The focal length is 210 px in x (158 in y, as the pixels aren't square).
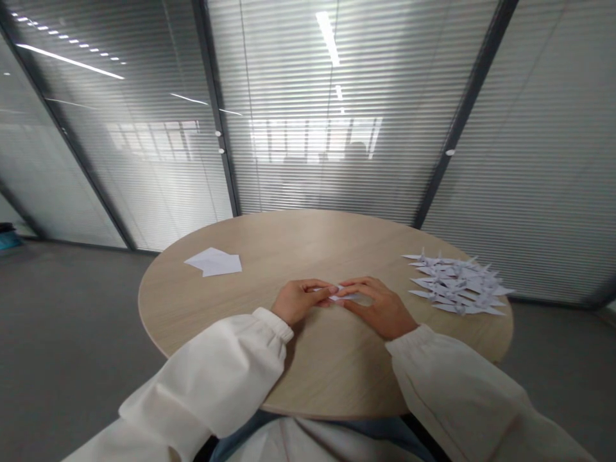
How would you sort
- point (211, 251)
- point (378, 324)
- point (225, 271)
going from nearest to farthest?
point (378, 324)
point (225, 271)
point (211, 251)

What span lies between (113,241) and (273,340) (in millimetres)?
2431

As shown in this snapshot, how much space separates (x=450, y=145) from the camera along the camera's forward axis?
961 mm

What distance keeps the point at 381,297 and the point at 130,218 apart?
2.147 m

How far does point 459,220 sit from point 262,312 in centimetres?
119.3

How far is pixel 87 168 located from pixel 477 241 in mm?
2616

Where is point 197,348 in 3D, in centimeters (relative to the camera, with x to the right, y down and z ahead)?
(-13.5, 19.0, 24.2)

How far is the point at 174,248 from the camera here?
568 millimetres

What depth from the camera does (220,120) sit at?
1.019 metres

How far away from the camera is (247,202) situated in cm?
131.1

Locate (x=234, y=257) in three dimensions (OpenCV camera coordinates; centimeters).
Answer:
(-19.6, 9.5, 53.3)

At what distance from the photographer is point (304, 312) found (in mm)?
293

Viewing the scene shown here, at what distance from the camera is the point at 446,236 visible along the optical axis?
3.739 feet

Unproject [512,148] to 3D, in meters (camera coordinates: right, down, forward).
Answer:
(0.894, -0.486, 0.962)

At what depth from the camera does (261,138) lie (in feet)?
23.351

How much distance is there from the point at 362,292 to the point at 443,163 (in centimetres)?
103.7

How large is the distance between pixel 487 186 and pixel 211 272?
1.272 m

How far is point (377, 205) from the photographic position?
163.4cm

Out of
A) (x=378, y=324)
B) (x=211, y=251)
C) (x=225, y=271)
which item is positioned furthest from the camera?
(x=211, y=251)

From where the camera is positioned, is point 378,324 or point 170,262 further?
point 170,262

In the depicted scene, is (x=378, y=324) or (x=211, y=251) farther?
(x=211, y=251)

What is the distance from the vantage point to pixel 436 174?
1030 millimetres
